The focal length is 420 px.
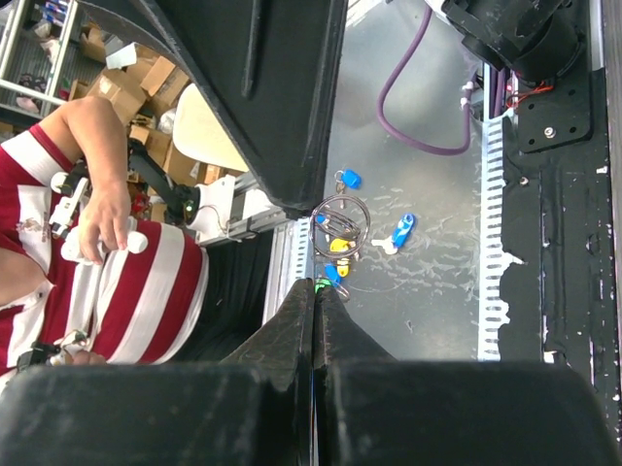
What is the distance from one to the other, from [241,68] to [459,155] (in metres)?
0.439

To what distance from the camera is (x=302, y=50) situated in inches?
4.75

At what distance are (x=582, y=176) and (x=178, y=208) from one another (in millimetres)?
829

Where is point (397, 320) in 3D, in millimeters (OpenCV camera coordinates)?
(110, 112, 530)

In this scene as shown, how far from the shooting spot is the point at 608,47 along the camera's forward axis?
38.9 centimetres

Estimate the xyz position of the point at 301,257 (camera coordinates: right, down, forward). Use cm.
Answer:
(-1.6, 4.4, 73.7)

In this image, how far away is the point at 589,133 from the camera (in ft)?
1.250

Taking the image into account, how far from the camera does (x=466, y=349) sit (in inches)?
17.43

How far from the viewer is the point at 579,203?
0.380m

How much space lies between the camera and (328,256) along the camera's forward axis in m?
0.663

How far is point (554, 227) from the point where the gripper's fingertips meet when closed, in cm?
33.8

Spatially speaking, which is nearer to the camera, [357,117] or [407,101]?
[407,101]

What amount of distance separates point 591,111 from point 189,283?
81.9 centimetres

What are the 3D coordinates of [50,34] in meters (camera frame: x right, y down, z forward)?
(-2.041, -1.556, 3.343)

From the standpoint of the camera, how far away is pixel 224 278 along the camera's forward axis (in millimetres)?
1021

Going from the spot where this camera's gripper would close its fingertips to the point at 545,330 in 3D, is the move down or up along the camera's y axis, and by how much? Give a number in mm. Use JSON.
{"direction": "down", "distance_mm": 71}

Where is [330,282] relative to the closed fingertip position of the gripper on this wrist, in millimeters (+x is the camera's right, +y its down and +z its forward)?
(30, 58, 502)

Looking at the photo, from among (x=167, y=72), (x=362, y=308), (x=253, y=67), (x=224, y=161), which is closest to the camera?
(x=253, y=67)

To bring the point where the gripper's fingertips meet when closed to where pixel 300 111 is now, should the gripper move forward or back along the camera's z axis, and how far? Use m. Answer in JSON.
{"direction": "back", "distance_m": 0.030}

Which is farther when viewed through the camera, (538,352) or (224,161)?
(224,161)

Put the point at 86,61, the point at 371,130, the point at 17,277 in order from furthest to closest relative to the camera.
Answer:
the point at 86,61, the point at 17,277, the point at 371,130

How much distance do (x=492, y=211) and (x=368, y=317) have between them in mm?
220

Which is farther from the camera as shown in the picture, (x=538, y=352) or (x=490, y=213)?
(x=490, y=213)

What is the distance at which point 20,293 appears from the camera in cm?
81.6

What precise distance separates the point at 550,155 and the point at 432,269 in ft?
0.581

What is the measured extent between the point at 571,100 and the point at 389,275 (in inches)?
11.27

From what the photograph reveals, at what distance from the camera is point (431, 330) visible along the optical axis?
484 mm
